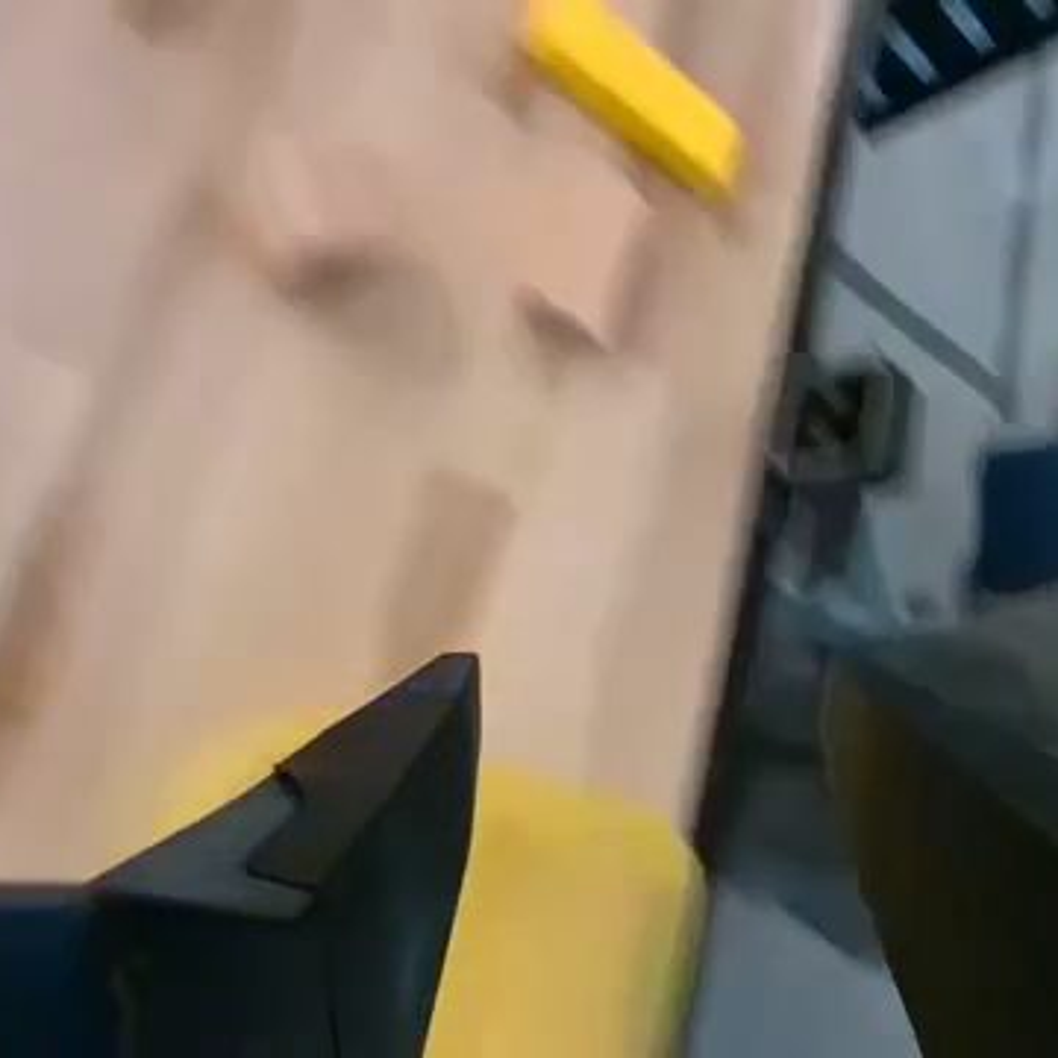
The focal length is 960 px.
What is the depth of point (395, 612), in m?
0.283
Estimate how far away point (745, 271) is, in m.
0.391
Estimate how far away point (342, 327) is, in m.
0.281
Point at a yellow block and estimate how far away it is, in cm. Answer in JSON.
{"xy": [586, 45], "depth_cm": 33.2}
